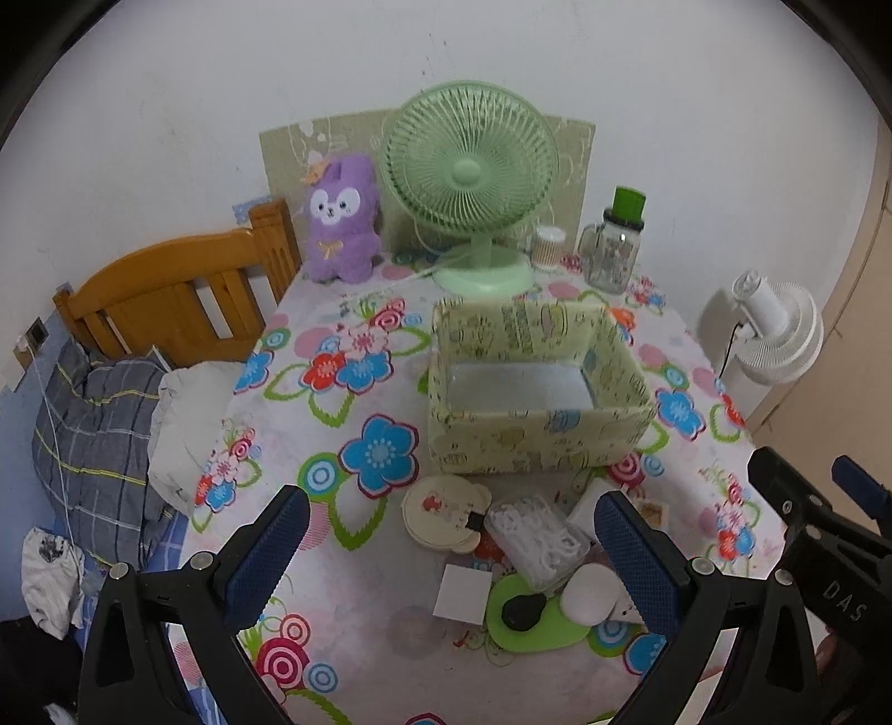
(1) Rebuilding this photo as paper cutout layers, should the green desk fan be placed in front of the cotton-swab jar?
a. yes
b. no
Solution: a
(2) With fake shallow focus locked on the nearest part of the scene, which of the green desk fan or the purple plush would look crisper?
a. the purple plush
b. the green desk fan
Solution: b
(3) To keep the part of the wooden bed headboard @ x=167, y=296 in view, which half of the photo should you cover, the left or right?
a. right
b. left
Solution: a
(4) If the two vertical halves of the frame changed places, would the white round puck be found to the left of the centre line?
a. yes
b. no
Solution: a
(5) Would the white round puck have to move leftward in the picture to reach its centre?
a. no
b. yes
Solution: b
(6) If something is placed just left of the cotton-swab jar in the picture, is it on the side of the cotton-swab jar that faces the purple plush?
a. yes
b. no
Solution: a
